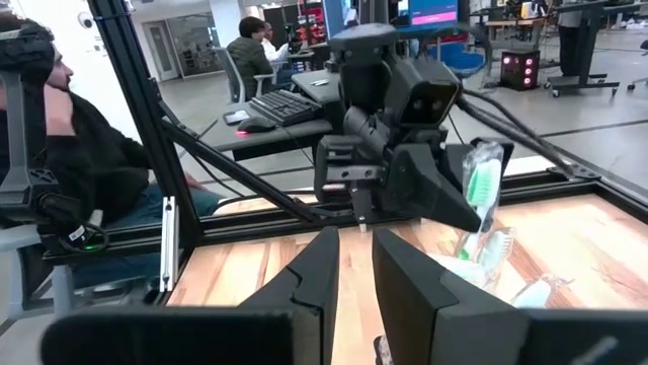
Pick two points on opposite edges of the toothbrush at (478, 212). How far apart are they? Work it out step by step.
Real span ≈ 6.5 cm
Edge pixels: (469, 259), (489, 160)
Span in pixels = √((489 - 469)² + (259 - 160)²) = 101 px
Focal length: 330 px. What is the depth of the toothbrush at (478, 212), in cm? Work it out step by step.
Distance from the camera = focal length · real span / span in pixels = 330 · 6.5 / 101 = 21.2 cm
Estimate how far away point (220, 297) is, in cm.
47.5
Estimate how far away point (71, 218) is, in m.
0.600
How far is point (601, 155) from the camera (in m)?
2.532
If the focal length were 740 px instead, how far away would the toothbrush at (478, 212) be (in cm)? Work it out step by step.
Distance from the camera = focal length · real span / span in pixels = 740 · 6.5 / 101 = 47.6 cm
